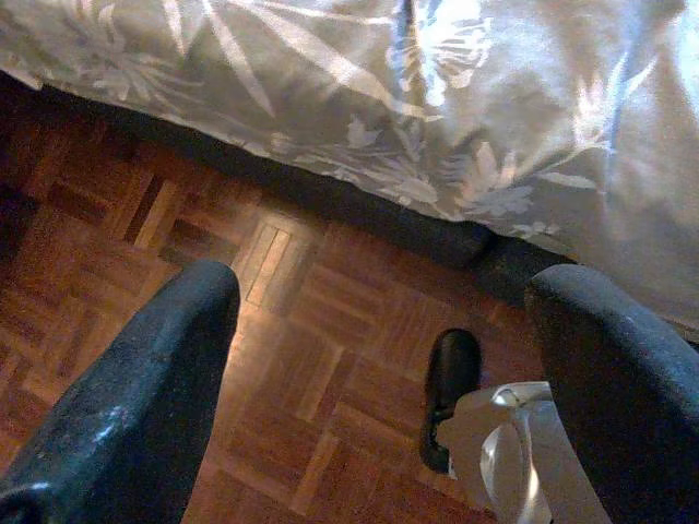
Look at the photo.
**Question:** Next, the distance between the spot at (485,448) and the parquet floor seen at (163,251). Answer in centimeters. Digits only.
**Answer:** 60.3

**Question:** What distance separates the parquet floor seen at (163,251) from the camera (centimeters)? Digits only.
**Answer:** 73.6

**Question:** Is the spot at (485,448) more in the foreground than the spot at (315,404)?
**Answer:** Yes

